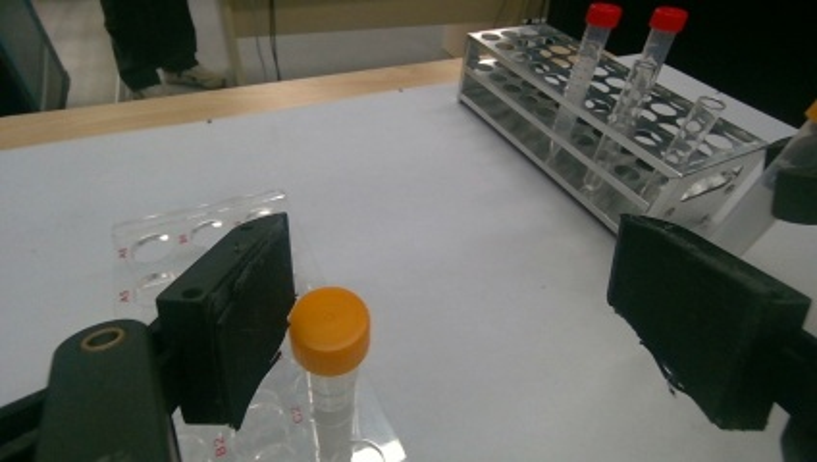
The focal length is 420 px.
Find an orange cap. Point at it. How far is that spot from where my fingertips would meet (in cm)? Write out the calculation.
Where the fingertips would meet: pixel (445, 238), depth ≈ 11.2 cm
Orange cap: pixel (330, 312), depth ≈ 10.7 cm
Forward = object depth - fingertip depth = 10.7 - 11.2 = -0.5 cm
Right of the fingertips ≈ -3.0 cm
Down from the fingertips ≈ 1.9 cm
Straight-line distance = sqrt(forward^2 + right^2 + down^2) = sqrt((-0.5)^2 + (-3.0)^2 + 1.9^2) = 3.6 cm
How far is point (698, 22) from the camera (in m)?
1.00
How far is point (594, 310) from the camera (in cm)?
26.8
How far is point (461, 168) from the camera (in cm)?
36.6
